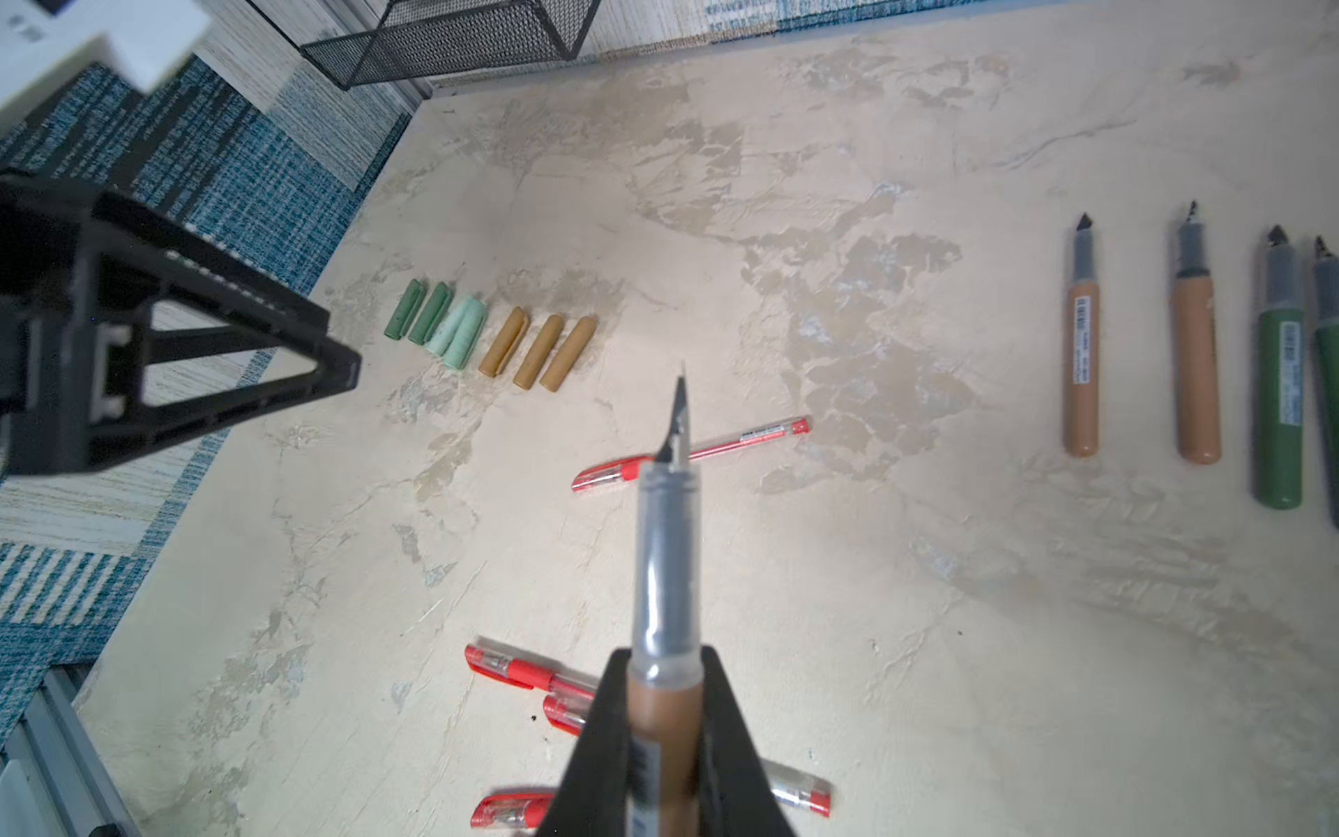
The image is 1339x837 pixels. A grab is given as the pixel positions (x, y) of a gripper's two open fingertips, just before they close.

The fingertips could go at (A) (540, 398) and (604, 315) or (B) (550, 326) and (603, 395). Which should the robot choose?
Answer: A

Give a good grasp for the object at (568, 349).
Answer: [[543, 399], [601, 315]]

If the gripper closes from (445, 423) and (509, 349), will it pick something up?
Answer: No

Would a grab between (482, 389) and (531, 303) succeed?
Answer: Yes

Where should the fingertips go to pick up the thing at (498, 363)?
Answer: [[476, 391], [540, 303]]

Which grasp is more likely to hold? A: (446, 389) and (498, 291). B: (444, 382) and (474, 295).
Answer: A

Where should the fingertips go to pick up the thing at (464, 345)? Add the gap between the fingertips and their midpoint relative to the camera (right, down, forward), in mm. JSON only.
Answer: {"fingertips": [[453, 384], [490, 295]], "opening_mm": 80, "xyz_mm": [-160, -58, 399]}

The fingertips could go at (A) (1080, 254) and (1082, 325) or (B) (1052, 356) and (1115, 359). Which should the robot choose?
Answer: B

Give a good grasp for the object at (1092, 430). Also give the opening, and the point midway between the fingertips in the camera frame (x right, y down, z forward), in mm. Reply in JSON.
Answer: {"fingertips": [[1041, 325], [1126, 327]], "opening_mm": 33, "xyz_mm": [205, -39, 230]}

